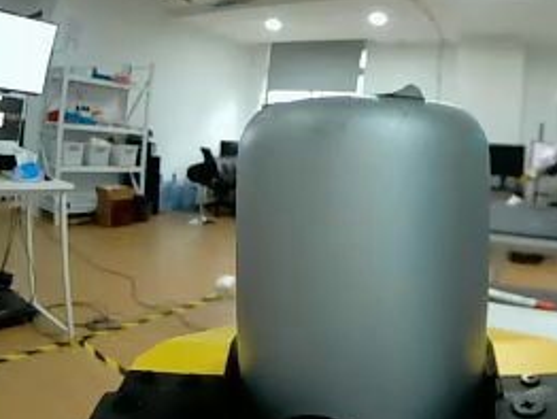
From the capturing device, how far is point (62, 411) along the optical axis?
55.49 inches

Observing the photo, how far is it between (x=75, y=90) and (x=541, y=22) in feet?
16.566

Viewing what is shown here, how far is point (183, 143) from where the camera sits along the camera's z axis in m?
5.590

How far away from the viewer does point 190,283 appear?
304.2cm

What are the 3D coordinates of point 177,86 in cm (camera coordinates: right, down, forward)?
(-130.0, -148.6, 540.2)

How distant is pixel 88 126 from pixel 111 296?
232.0cm

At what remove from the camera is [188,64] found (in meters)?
5.437

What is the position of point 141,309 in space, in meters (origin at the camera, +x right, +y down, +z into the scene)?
(-0.806, 0.590, 2.501)

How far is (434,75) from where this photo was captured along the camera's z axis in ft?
15.755

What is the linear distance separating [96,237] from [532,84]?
15.663 ft

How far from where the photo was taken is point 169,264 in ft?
11.254

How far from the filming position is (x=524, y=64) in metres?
4.292

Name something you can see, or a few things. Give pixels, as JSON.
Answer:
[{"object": "upright silver probe", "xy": [360, 379]}]

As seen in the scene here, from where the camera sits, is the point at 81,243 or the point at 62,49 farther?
the point at 62,49

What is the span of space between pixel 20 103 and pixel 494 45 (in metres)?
4.678

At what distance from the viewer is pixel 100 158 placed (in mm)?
4509

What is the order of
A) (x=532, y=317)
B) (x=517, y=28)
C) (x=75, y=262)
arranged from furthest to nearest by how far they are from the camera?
1. (x=517, y=28)
2. (x=75, y=262)
3. (x=532, y=317)

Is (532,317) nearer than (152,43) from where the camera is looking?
Yes
